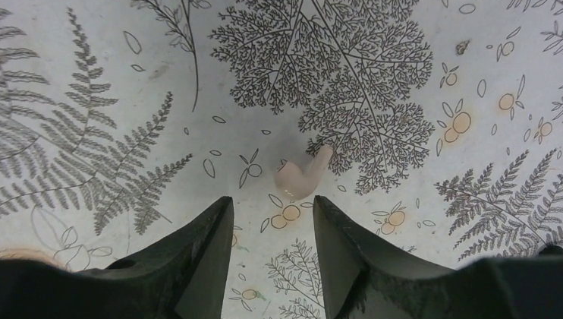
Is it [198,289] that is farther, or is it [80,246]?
[80,246]

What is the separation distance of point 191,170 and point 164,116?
0.089ft

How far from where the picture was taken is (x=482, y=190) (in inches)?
7.33

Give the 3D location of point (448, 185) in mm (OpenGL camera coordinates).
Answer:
(91, -14, -180)

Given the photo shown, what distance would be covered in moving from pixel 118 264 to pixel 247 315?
0.138 m

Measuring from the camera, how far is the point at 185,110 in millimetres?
136

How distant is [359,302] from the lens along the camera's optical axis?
69 mm

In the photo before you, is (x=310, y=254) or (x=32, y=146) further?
(x=310, y=254)

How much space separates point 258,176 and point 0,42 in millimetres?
110

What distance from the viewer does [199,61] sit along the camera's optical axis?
0.129m

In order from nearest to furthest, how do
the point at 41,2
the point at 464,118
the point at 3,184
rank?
1. the point at 41,2
2. the point at 3,184
3. the point at 464,118

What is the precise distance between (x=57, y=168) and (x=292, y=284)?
134mm

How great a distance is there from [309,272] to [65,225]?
0.128 m

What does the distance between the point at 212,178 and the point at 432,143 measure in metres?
0.110

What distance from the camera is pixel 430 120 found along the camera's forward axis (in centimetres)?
16.0

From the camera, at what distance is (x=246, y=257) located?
6.90 inches

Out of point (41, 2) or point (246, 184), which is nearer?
point (41, 2)

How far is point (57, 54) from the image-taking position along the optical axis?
0.119 meters

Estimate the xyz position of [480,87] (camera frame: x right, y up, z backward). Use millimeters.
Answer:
(95, 34, -158)

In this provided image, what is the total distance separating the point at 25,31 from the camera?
0.373 feet

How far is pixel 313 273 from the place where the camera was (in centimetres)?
18.9

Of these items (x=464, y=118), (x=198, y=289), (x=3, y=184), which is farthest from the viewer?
(x=464, y=118)

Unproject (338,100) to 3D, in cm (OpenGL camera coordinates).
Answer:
(2.5, 2.6, -14.7)
